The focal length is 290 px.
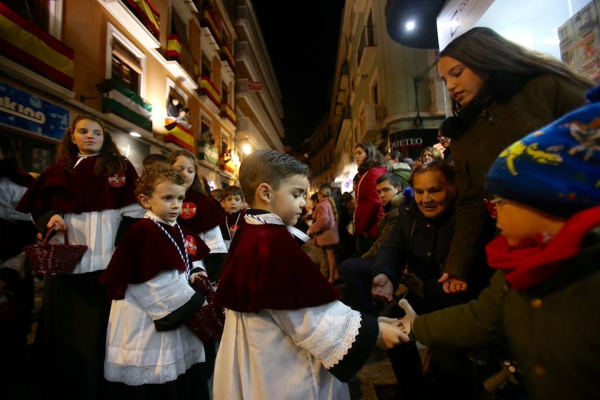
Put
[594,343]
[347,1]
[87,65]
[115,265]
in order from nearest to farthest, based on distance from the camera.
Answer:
[594,343] → [115,265] → [87,65] → [347,1]

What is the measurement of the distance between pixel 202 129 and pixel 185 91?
2373 millimetres

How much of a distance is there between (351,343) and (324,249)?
5540mm

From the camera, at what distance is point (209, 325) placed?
1863mm

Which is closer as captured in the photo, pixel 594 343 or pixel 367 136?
pixel 594 343

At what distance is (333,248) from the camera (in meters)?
6.16

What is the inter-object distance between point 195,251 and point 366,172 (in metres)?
2.47

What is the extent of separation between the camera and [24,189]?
279 cm

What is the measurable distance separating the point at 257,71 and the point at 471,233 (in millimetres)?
26913

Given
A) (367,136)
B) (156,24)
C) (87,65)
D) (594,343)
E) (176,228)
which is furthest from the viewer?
(367,136)

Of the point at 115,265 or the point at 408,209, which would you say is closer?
the point at 115,265

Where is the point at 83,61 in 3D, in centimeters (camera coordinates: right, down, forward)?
(-511, -326, 680)

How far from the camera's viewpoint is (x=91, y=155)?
249 cm

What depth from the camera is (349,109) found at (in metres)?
23.6

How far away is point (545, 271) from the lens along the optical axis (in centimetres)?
85

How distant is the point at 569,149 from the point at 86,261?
2.87 m

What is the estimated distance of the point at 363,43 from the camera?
44.8 ft

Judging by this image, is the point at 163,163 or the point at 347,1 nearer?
the point at 163,163

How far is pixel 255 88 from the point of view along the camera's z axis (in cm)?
1967

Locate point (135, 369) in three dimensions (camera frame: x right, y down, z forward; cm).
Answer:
(-102, 105, 178)

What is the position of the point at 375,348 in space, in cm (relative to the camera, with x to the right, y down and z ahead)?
(77, 150, 293)

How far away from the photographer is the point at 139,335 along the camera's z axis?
5.96 ft

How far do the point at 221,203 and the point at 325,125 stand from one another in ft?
145
